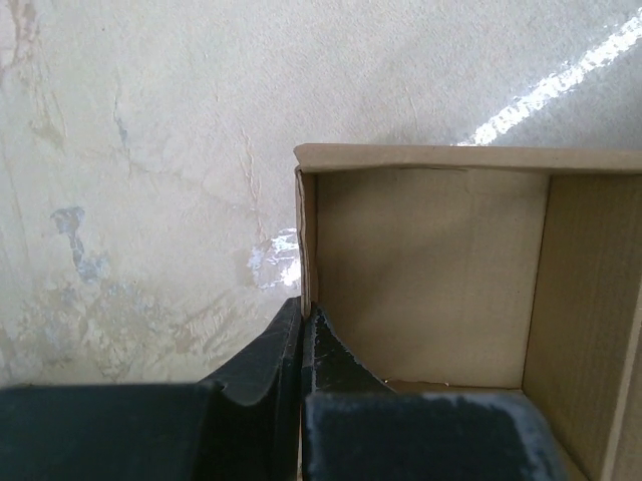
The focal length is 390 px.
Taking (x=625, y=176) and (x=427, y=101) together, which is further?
(x=427, y=101)

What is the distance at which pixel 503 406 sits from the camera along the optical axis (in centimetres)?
3.3

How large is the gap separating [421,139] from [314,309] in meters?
0.101

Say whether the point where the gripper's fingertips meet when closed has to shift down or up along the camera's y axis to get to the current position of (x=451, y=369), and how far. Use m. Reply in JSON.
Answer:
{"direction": "down", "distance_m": 0.034}

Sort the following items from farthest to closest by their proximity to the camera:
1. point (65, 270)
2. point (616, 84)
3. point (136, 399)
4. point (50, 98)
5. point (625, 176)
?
point (65, 270)
point (50, 98)
point (616, 84)
point (625, 176)
point (136, 399)

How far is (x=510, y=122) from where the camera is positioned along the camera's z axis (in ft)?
0.554

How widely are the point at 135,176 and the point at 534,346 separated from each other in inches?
9.52

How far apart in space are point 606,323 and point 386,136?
117mm

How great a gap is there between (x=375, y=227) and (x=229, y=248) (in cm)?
9.9

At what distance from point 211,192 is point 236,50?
0.079 metres

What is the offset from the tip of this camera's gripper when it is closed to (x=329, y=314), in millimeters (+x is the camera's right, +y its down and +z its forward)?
(9, 8, 35)

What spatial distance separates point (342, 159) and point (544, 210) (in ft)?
0.332

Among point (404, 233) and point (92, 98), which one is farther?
point (92, 98)

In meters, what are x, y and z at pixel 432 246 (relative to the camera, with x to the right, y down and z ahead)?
(0.046, 0.001, 0.170)

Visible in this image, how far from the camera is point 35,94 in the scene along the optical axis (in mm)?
267

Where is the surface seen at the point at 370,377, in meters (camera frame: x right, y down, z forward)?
(0.009, 0.027, 0.078)

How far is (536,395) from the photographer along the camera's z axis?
0.166 meters

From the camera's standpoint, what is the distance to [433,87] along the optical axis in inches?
6.99

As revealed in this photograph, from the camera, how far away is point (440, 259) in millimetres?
171

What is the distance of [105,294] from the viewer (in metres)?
0.273

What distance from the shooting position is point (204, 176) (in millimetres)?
229

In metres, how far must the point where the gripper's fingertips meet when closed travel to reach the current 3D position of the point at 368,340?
0.049

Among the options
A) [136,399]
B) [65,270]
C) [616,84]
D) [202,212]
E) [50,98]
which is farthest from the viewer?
[65,270]

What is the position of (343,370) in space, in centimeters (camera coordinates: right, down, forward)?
(0.3, 2.7, 8.2)

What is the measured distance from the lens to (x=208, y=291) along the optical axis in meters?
0.240

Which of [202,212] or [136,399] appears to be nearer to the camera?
[136,399]

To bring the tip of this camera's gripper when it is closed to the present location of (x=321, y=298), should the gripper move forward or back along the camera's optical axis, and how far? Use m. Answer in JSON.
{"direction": "forward", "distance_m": 0.033}
